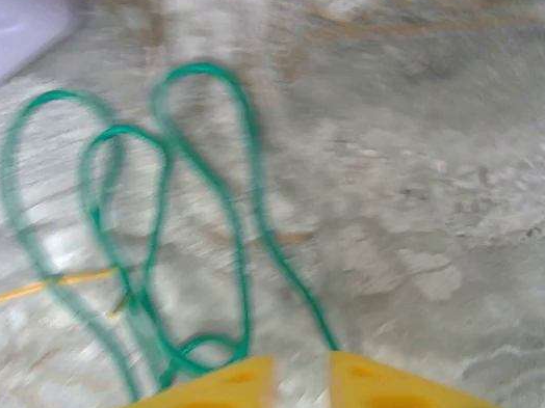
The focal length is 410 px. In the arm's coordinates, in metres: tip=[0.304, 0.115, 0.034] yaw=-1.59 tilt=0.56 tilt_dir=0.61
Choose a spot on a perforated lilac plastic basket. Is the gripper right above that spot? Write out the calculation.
Perforated lilac plastic basket: pixel (17, 10)
Where the gripper would land: (328, 344)
Offset right in the picture ≈ -0.085 m
Offset up in the picture ≈ 0.099 m
Picture right, in the arm's axes = (cos(yaw), sin(yaw)) = (cos(-1.59), sin(-1.59)) = (-0.019, -1.000)
Picture up, in the arm's axes = (-sin(yaw), cos(yaw)) = (1.000, -0.019)
Move = offset right × picture right + offset up × picture up = -0.085 × (-0.019, -1.000) + 0.099 × (1.000, -0.019) = (0.101, 0.083) m
Target = tip + move = (0.304, 0.115) + (0.101, 0.083) = (0.405, 0.198) m
Distance to move = √(0.101² + 0.083²) = 0.131 m
Lined up (within 0.02 m)? 0.131 ≥ 0.02, so no
